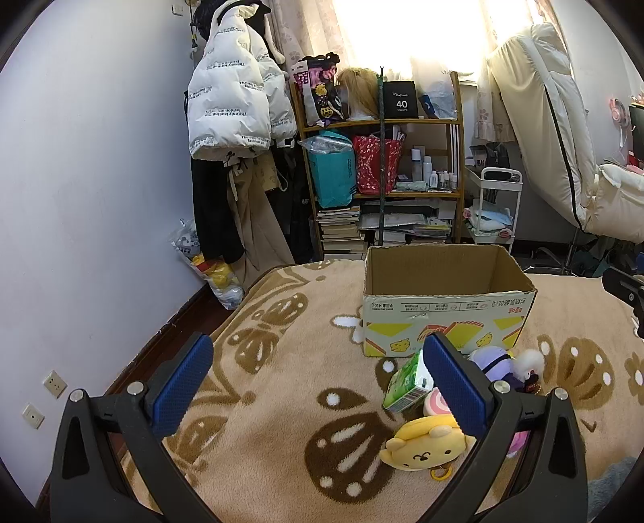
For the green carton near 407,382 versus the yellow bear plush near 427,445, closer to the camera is the yellow bear plush.
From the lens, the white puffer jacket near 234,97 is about 63.4 centimetres away.
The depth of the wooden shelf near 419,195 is 99.1 centimetres.
